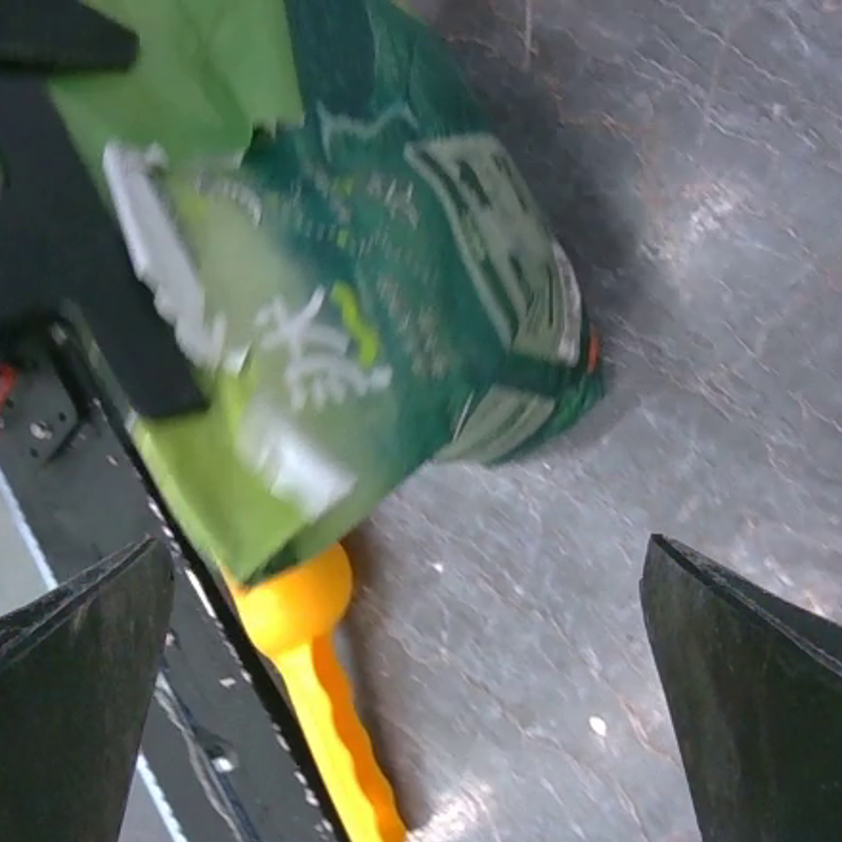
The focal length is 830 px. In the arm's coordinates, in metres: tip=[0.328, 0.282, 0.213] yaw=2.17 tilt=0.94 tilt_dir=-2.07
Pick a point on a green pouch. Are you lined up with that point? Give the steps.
Green pouch: at (354, 266)
Going straight down, the gripper lands at: (682, 466)
Gap right in the image ≈ -0.055 m
Gap up in the image ≈ 0.064 m
Image right, in the arm's axes = (cos(yaw), sin(yaw)) = (cos(2.17), sin(2.17)) = (-0.564, 0.826)
Image up, in the arm's axes = (-sin(yaw), cos(yaw)) = (-0.826, -0.564)
Move = gap right · image right + gap up · image up = -0.055 · (-0.564, 0.826) + 0.064 · (-0.826, -0.564) = (-0.022, -0.082) m
New position = tip + move = (0.328, 0.282) + (-0.022, -0.082) = (0.306, 0.200) m
Distance to move = √((-0.022)² + (-0.082)²) = 0.085 m
Lined up (within 0.02 m)? 0.085 ≥ 0.02, so no
